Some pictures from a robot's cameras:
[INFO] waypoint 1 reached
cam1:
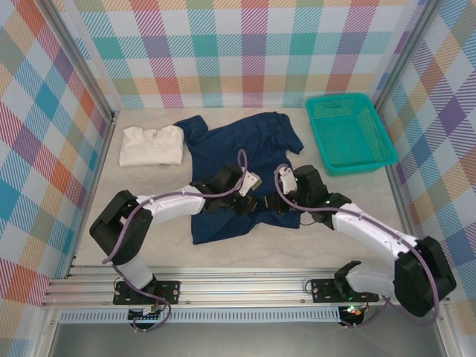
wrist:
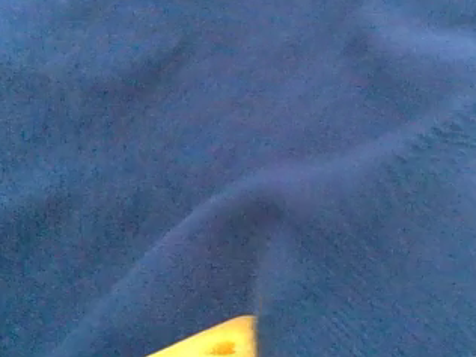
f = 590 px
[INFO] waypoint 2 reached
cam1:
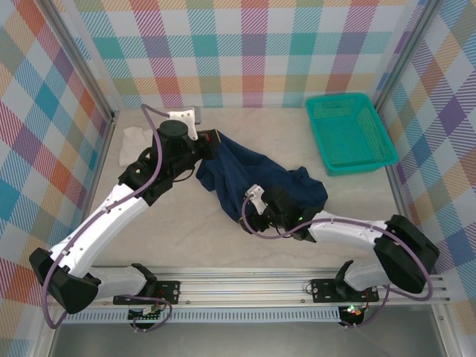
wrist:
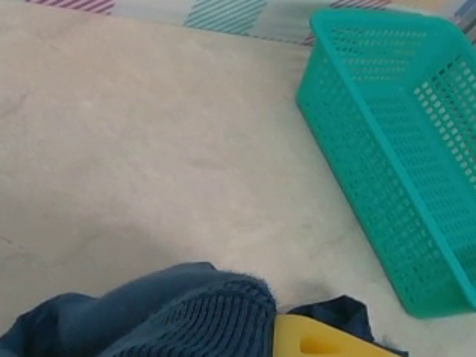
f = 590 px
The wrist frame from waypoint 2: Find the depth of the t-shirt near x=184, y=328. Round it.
3 inches.
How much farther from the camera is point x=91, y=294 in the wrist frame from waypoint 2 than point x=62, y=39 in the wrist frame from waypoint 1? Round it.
12 inches.
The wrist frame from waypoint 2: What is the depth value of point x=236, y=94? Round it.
25 inches.
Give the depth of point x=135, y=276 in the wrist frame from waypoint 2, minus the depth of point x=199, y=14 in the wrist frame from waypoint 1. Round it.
12 inches.
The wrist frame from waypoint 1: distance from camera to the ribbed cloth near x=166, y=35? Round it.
6 inches.
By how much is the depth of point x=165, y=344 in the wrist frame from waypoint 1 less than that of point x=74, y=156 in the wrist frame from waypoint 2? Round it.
14 inches.
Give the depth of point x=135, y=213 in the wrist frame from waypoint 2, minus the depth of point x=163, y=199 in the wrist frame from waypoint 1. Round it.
14 inches.
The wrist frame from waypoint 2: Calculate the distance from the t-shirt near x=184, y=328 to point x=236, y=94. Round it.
22 inches.
